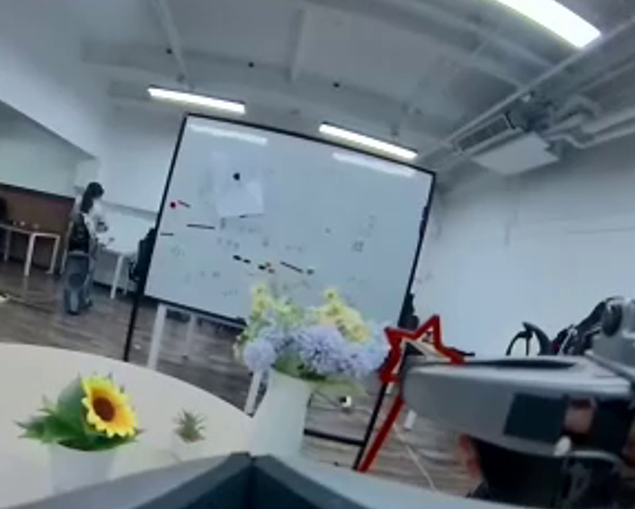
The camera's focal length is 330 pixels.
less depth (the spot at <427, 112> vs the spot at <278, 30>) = The spot at <278, 30>
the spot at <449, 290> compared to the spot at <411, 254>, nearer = The spot at <411, 254>
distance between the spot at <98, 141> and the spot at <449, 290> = 5.39m
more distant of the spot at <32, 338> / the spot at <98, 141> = The spot at <98, 141>
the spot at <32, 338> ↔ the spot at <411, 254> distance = 2.81m
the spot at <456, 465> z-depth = 2.19m
